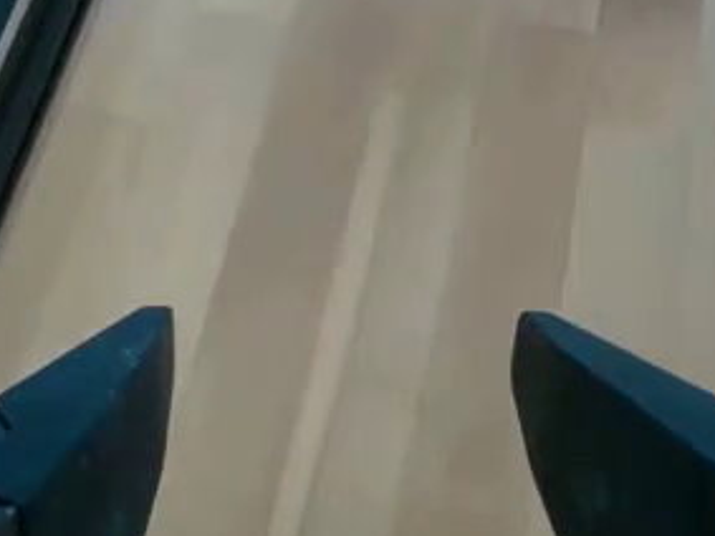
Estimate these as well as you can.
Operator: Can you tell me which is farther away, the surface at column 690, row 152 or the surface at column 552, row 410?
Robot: The surface at column 690, row 152 is more distant.
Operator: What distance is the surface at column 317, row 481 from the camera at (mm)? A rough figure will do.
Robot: 340 mm.
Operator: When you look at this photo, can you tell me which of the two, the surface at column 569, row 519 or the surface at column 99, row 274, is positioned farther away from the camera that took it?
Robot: Looks like the surface at column 99, row 274.
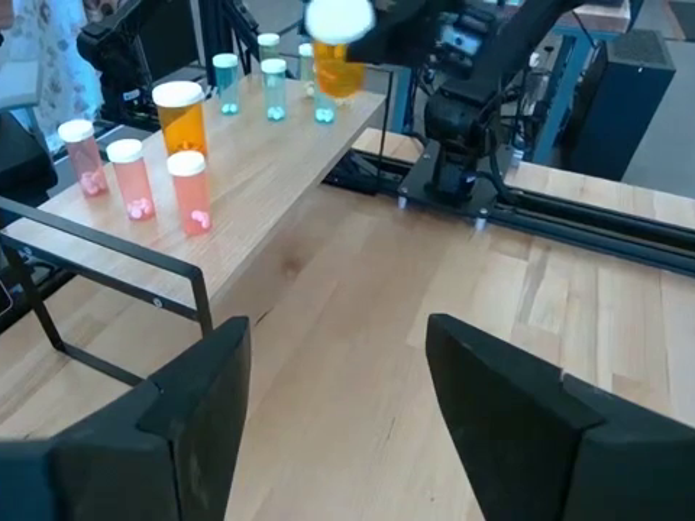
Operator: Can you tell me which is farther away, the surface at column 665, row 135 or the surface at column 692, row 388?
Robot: The surface at column 665, row 135 is more distant.
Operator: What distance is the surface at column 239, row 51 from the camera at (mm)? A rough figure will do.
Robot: 644 mm.
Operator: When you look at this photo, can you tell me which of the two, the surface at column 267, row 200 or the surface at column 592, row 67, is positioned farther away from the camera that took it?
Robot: Looks like the surface at column 592, row 67.
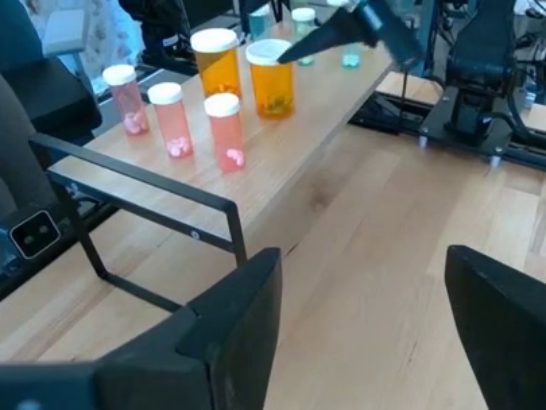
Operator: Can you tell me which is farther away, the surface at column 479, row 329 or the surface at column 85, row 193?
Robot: The surface at column 85, row 193 is more distant.
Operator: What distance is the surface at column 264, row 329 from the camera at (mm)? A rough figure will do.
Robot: 87 mm.
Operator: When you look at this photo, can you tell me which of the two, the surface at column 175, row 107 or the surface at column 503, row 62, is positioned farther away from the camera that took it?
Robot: Looks like the surface at column 503, row 62.
